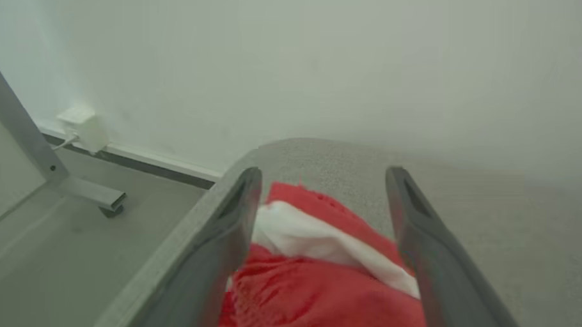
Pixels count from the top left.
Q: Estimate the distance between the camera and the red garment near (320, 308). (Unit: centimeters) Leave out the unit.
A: 10.4
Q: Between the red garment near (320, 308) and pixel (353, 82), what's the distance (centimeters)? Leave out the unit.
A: 36.8
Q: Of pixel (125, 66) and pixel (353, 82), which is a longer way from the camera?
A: pixel (125, 66)
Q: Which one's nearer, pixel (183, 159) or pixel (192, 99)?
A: pixel (192, 99)
